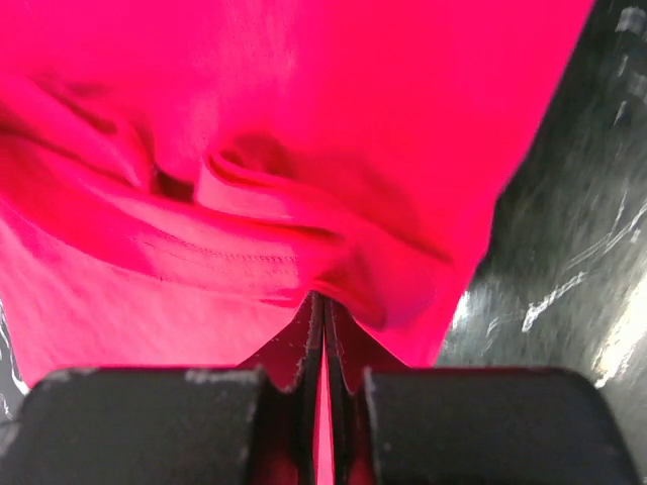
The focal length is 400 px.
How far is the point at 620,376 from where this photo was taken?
0.13 meters

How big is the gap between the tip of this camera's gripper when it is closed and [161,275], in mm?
73

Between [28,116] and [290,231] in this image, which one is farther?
[28,116]

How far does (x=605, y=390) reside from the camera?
138 mm

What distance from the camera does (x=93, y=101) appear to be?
15.3 cm

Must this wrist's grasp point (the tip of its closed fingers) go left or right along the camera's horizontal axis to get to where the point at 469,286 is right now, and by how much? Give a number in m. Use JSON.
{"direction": "right", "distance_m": 0.052}

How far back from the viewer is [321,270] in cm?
13.5

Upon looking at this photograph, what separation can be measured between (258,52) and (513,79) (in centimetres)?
7.7

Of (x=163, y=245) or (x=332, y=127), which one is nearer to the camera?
(x=332, y=127)

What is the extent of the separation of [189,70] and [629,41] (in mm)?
130

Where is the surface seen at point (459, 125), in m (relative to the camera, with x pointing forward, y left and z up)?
(0.113, -0.038, 0.035)

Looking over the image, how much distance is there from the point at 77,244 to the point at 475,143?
0.17 meters

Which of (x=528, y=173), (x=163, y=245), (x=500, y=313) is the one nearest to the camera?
(x=528, y=173)

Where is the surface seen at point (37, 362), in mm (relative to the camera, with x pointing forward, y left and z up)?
(236, 175, -70)

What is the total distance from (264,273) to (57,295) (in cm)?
13.1

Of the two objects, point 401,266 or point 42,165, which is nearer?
point 401,266

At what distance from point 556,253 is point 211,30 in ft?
0.44

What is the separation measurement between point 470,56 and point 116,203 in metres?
0.14

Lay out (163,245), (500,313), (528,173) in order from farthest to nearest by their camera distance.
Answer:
(163,245) → (500,313) → (528,173)

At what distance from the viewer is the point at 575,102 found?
10.7 cm

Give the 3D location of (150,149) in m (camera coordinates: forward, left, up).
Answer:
(0.151, 0.068, 0.038)

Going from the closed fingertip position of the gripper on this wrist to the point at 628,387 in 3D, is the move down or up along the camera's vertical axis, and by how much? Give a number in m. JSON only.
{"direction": "down", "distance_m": 0.029}

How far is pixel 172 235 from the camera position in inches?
6.19

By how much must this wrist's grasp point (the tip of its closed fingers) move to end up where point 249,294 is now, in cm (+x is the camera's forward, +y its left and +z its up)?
(0.6, 2.9, 0.1)

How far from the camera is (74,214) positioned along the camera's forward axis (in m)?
0.17

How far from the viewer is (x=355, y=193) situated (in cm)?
12.9

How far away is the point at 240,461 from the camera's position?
3.0 cm
